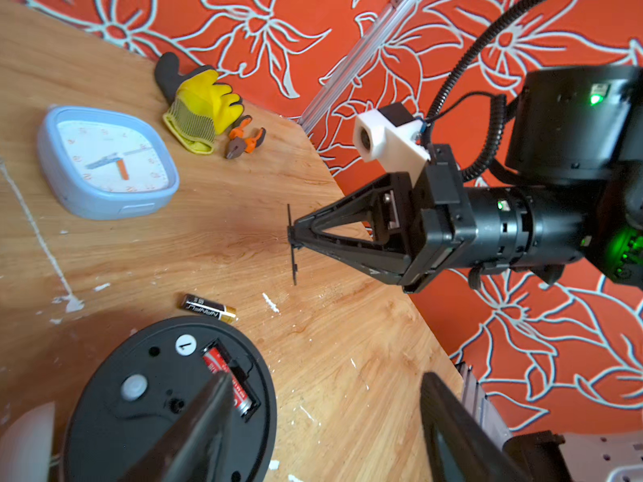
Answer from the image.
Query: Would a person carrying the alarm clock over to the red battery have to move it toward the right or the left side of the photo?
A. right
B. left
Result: A
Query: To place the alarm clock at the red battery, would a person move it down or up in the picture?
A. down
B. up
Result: A
